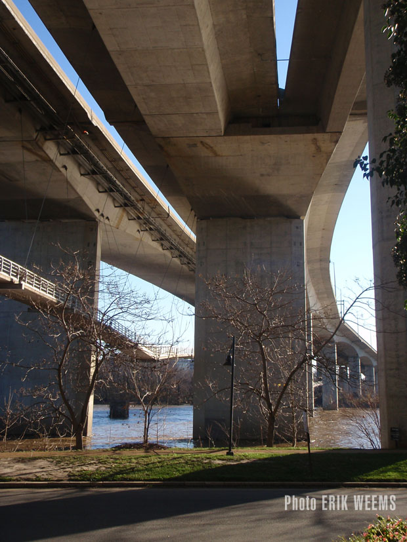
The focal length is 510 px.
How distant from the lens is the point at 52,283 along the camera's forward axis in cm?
2662

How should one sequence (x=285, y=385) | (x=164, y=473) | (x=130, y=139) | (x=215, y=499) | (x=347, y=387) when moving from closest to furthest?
(x=215, y=499) → (x=164, y=473) → (x=285, y=385) → (x=130, y=139) → (x=347, y=387)

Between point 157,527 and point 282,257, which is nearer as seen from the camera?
point 157,527

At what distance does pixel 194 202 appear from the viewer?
28.8 m

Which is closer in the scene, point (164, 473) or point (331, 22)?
point (164, 473)

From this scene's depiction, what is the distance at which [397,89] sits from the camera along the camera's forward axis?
15375 millimetres

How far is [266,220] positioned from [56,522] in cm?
2373

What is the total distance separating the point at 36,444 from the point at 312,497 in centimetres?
1831

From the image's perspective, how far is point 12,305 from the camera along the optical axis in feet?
105

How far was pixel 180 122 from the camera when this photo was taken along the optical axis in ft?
69.7

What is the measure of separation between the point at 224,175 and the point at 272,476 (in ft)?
54.9

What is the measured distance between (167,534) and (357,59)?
58.0 ft

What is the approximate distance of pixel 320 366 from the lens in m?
18.5

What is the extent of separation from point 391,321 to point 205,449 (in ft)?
22.8

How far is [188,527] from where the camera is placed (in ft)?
26.6

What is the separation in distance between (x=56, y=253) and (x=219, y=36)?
62.0ft

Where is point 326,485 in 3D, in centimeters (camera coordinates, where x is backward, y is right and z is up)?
(-1122, 268, -470)

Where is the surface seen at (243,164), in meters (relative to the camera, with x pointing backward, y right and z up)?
(-24.55, 1.93, 5.07)

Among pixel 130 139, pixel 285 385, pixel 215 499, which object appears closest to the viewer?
pixel 215 499

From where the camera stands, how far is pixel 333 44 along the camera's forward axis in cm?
1994

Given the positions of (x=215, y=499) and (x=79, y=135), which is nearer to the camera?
(x=215, y=499)

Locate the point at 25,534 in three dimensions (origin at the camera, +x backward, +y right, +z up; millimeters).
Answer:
(-7762, -2689, -3981)

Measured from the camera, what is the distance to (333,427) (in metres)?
42.0
